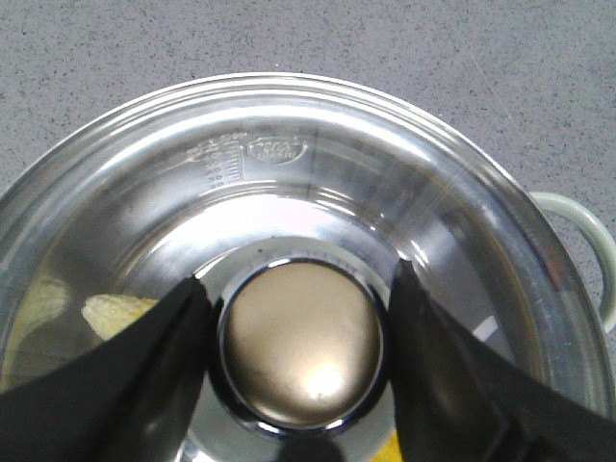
[request] Please tell me the depth of the point at [12, 138] as seen from the camera.
[reply] Its depth is about 0.328 m.
[request] Q: distance between the point at [269, 61] and the point at [253, 419]?
[reply] They're about 0.316 m apart.
[request] quick q: the point at [392, 446] under 0.2 m from the cam?
[reply] yes
[request] Depth of the point at [253, 419] from the viewer?
[reply] Looks like 0.102 m.
